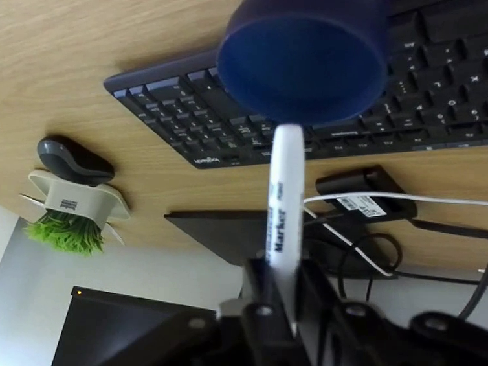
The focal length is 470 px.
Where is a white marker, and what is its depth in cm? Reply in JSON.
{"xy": [286, 193], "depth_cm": 15.9}
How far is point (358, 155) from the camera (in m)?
0.399
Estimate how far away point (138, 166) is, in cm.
58.5
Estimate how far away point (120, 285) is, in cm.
102.7
